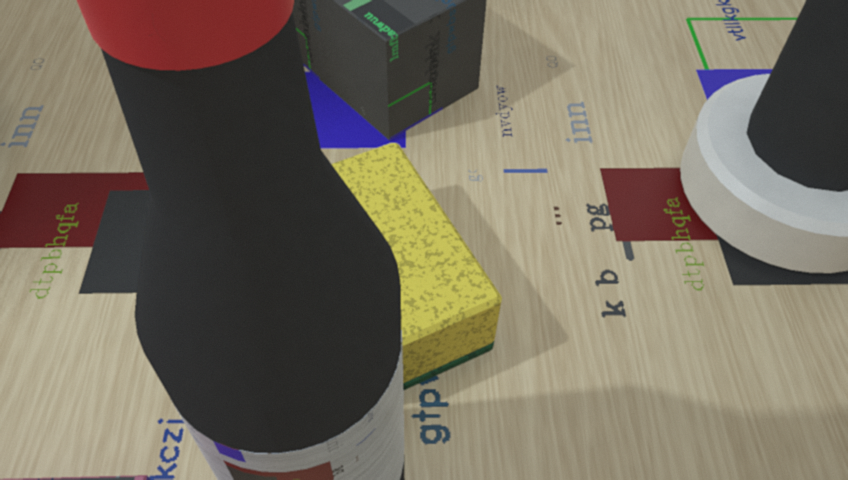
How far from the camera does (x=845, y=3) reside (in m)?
0.274

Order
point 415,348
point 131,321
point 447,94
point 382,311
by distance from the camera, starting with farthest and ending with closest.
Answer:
point 447,94 → point 131,321 → point 415,348 → point 382,311

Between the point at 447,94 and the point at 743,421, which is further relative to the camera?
the point at 447,94

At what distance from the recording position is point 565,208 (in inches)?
14.45

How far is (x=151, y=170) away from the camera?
12.3 cm

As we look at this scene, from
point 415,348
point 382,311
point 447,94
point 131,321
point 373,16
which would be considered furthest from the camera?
point 447,94

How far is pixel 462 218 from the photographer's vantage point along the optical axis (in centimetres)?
36.2

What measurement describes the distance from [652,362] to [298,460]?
0.617 feet

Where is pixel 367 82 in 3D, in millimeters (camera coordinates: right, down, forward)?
(-28, -79, 377)

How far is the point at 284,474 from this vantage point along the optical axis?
182 mm

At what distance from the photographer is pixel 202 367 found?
0.488ft

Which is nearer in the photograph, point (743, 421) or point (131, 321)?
point (743, 421)

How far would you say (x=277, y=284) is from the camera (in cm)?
13.8

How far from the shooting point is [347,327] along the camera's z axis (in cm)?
15.2

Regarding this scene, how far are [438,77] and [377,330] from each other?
0.816 feet

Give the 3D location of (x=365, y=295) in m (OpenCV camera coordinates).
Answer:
(-0.012, 0.011, 0.155)

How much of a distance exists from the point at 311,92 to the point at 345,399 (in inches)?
11.07

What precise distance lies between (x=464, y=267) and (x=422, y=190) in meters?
0.043

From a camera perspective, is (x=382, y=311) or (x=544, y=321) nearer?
(x=382, y=311)

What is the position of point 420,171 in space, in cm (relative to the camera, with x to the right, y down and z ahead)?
(-0.2, -3.5, 38.1)

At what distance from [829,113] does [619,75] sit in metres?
0.143

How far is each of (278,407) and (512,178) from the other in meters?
0.246

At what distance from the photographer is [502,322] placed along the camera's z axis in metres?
0.327
